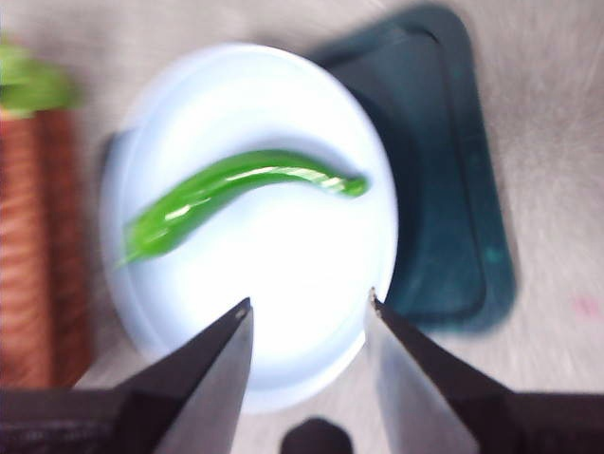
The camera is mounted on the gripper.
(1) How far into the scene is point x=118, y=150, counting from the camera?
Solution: 33.3cm
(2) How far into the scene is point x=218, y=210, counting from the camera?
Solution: 26.5cm
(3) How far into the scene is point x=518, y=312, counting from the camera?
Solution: 19.8cm
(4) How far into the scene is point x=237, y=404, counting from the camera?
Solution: 11.2cm
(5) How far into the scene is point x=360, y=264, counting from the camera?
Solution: 22.5cm
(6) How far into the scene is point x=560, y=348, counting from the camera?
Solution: 19.0cm
